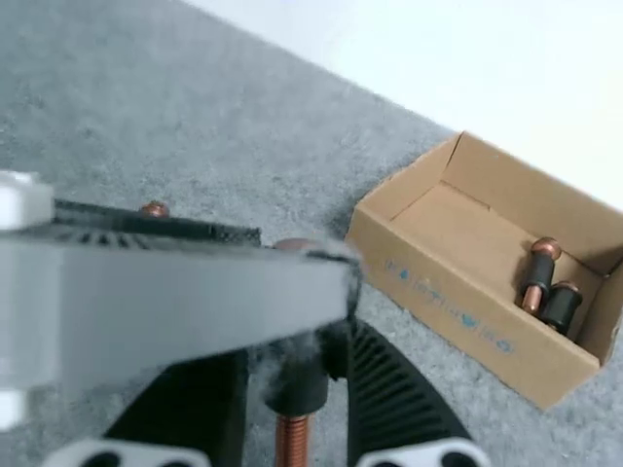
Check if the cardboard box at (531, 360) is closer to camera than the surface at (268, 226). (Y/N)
Y.

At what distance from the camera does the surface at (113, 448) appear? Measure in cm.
6.9 cm.

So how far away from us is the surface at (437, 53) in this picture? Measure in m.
0.451 m.

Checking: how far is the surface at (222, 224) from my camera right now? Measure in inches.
12.3 in.

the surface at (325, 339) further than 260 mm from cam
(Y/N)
N.

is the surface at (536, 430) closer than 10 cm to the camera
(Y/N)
N.

